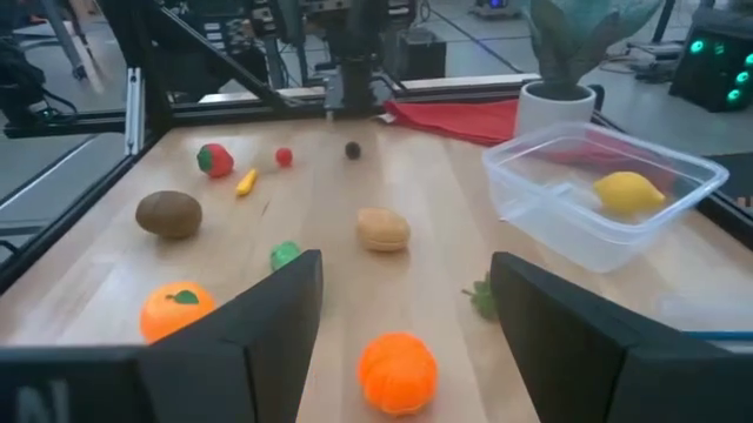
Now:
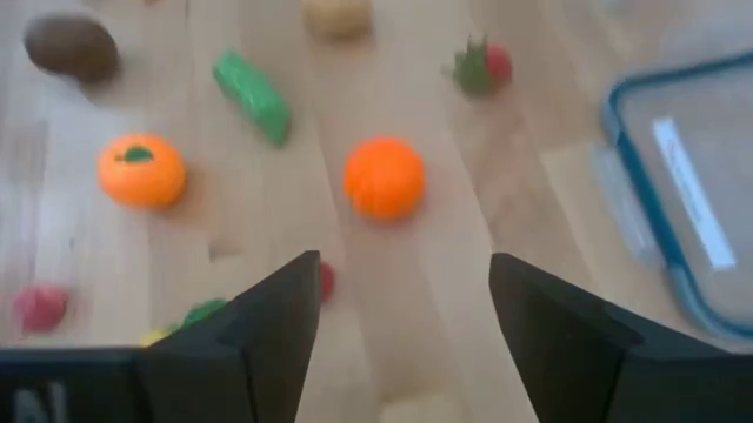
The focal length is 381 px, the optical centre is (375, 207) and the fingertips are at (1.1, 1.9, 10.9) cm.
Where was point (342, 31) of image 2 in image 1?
[384, 247]
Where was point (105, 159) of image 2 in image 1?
[157, 294]
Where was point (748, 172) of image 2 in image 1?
out of view
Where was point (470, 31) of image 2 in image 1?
[488, 269]
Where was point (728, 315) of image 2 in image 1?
out of view
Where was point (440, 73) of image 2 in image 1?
[461, 292]
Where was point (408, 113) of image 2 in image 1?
[428, 322]
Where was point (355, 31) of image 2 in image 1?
[394, 249]
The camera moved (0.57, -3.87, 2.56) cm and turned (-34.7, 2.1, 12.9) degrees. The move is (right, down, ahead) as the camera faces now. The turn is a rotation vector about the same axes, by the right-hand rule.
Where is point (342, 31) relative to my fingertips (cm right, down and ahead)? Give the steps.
Same point in image 1: (384, 247)
Lens distortion: small, but the shift is too small to rely on once the turn is undone
Depth ≈ 29.9 cm
Right of the camera = (x - centre x) * depth / focal length = (342 - 375) * 29.9 / 381 = -2.6 cm
Down from the camera = (y - centre y) * depth / focal length = (31 - 207) * 29.9 / 381 = -13.8 cm
From the fingertips = (right, down, depth) - fingertips = (-2.6, -13.8, 29.9) - (1.1, 1.9, 10.9) = (-3.7, -15.7, 19.0) cm
Would closing now pinch that exact spot? no
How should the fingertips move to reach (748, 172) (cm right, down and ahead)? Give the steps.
Same point in image 1: out of view, so can't triangulate
Depth ≈ 21.9 cm
Right of the camera ≈ 21.7 cm
Down from the camera ≈ -2.1 cm
From the fingertips = (right, down, depth) - fingertips = (21.7, -2.1, 21.9) - (1.1, 1.9, 10.9) = (20.6, -4.0, 11.0) cm
Would closing now pinch that exact spot? no
